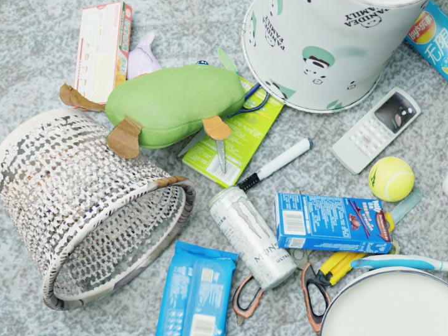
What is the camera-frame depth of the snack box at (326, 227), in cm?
80.9
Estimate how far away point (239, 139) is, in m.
0.842
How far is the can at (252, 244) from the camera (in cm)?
80.3
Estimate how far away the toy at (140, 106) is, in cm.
74.9
